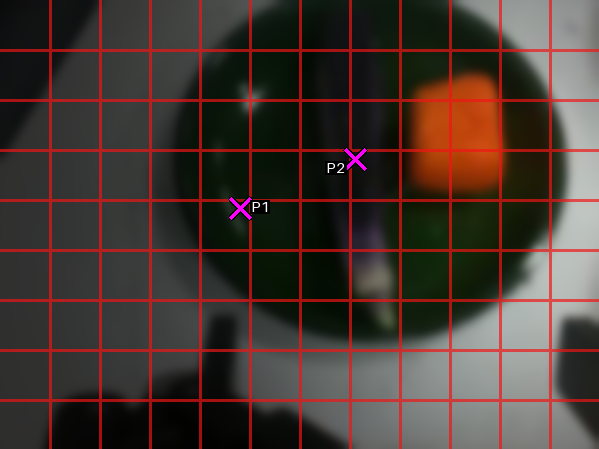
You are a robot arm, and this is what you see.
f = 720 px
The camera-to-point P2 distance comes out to 0.40m.
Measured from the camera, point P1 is 0.43m away.
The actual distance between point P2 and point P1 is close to 0.08m.
